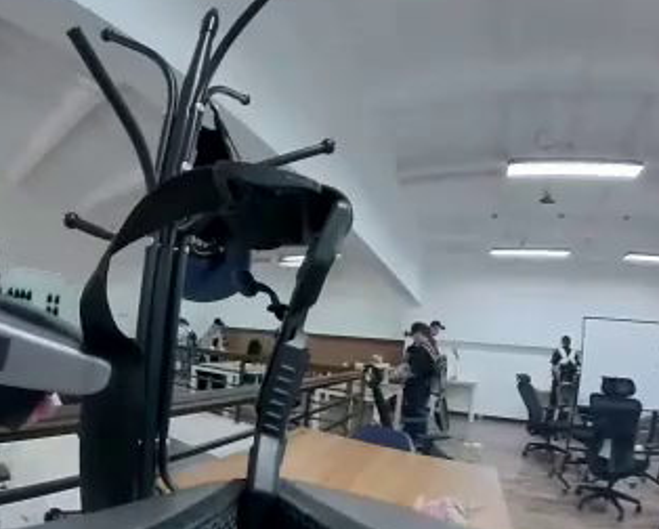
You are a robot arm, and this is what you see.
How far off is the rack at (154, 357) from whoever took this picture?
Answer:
Approximately 30.1 centimeters.
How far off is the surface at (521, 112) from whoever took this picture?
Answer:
Approximately 284.5 centimeters.
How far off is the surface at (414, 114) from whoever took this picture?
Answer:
Approximately 308.0 centimeters.
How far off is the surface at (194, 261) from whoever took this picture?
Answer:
Approximately 43.8 centimeters.
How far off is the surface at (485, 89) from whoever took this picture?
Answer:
Approximately 268.9 centimeters.
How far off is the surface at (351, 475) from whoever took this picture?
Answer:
Approximately 98.4 centimeters.
